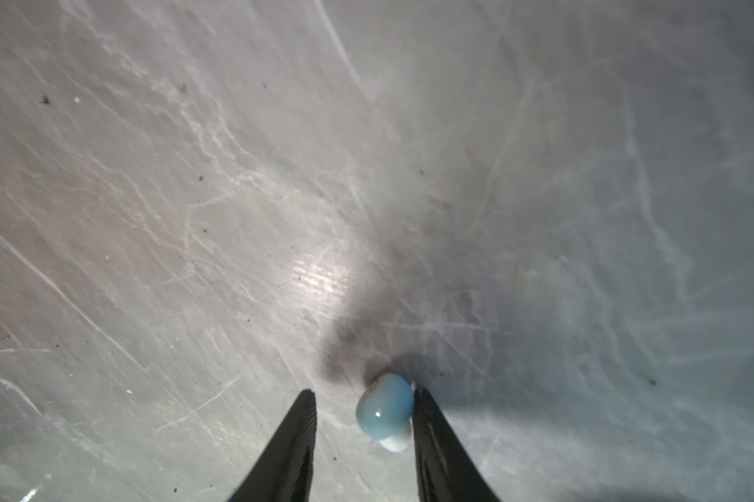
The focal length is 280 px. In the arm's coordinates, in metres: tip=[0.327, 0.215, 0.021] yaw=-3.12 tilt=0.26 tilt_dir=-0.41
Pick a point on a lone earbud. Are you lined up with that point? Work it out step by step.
Lone earbud: at (382, 406)
Going straight down, the gripper lands at: (361, 403)
Offset right in the picture: about 0.007 m
Offset up in the picture: about 0.004 m
Picture right, in the arm's axes = (cos(yaw), sin(yaw)) = (cos(-3.12), sin(-3.12)) = (-1.000, -0.022)
Picture up, in the arm's axes = (-sin(yaw), cos(yaw)) = (0.022, -1.000)
Move = offset right * picture right + offset up * picture up = 0.007 * (-1.000, -0.022) + 0.004 * (0.022, -1.000) = (-0.007, -0.004) m
New position = tip + move = (0.327, 0.215) + (-0.007, -0.004) = (0.320, 0.211) m
Distance to move = sqrt((-0.007)^2 + (-0.004)^2) = 0.008 m
Lined up (within 0.02 m)? 0.008 < 0.02, so yes
